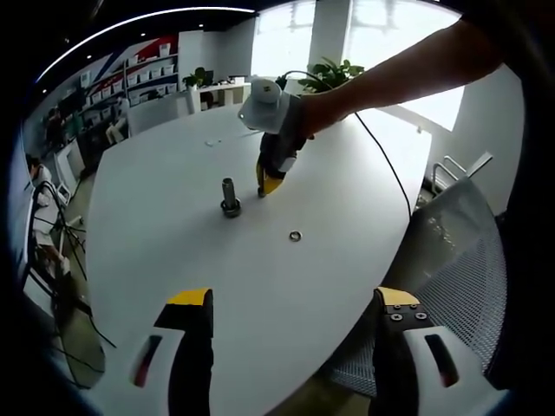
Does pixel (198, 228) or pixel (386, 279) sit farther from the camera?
pixel (198, 228)

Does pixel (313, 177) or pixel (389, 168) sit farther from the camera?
pixel (389, 168)

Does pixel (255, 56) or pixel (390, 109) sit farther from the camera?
pixel (255, 56)

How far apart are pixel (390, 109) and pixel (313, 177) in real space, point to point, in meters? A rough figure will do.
about 2.40 meters

